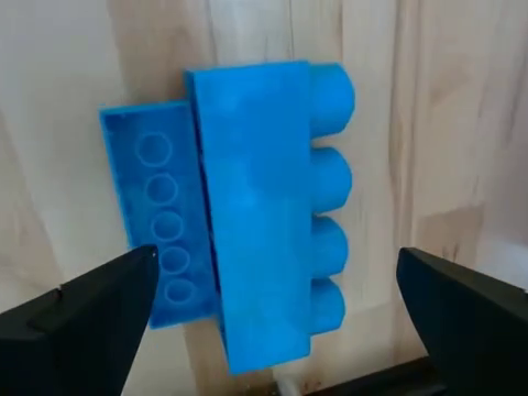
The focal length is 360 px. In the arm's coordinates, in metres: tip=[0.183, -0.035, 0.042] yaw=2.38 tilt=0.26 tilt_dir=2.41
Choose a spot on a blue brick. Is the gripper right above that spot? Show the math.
Blue brick: pixel (263, 209)
Where the gripper would land: (259, 228)
Offset right in the picture ~ 0.002 m
Offset up in the picture ~ 0.007 m
Picture right, in the arm's axes = (cos(yaw), sin(yaw)) = (cos(2.38), sin(2.38)) = (-0.724, 0.690)
Picture up, in the arm's axes = (-sin(yaw), cos(yaw)) = (-0.690, -0.724)
Move = offset right * picture right + offset up * picture up = 0.002 * (-0.724, 0.690) + 0.007 * (-0.690, -0.724) = (-0.006, -0.004) m
New position = tip + move = (0.183, -0.035) + (-0.006, -0.004) = (0.177, -0.039) m
Distance to move = sqrt((-0.006)**2 + (-0.004)**2) = 0.007 m
Lined up (within 0.02 m)? 0.007 < 0.02, so yes
